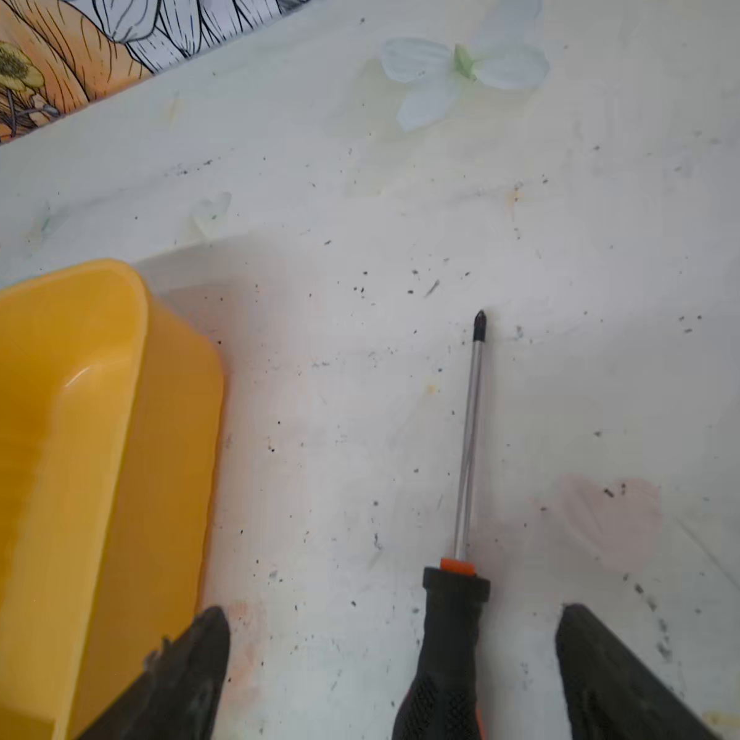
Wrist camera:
In the approach direction, what's the distance between the fingertips and the black handle seen at <454, 640>? 3.2 centimeters
how much to nudge the hand left or right for the black handle seen at <454, 640> right 2.0 centimeters
Find the gripper-frame vertical offset from the pointing axis to the black handle seen at <454, 640>. down 5.6 centimeters
